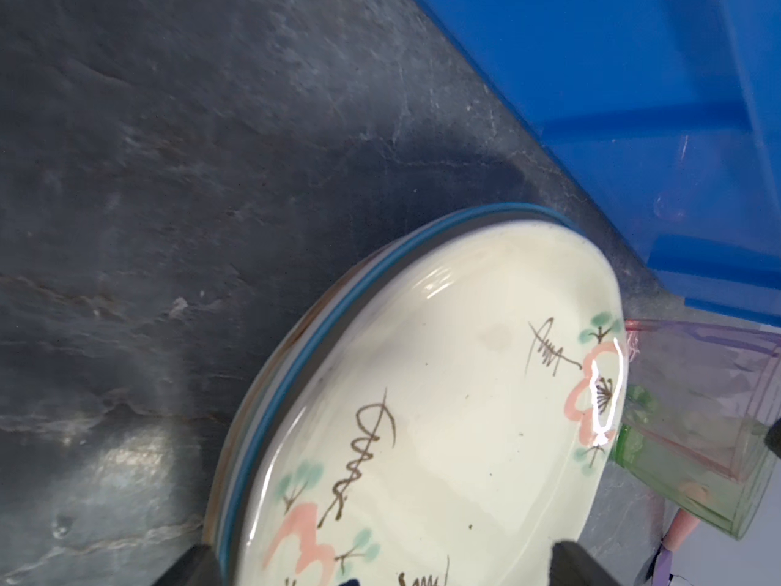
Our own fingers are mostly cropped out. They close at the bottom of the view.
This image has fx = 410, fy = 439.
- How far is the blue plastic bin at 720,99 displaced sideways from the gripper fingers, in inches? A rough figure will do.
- Estimate: 4 inches right.
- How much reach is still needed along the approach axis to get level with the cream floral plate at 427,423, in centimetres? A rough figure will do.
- About 6 centimetres, forward only.
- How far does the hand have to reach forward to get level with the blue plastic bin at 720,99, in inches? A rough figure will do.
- Approximately 3 inches.
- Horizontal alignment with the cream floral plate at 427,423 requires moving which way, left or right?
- Confirmed: right.
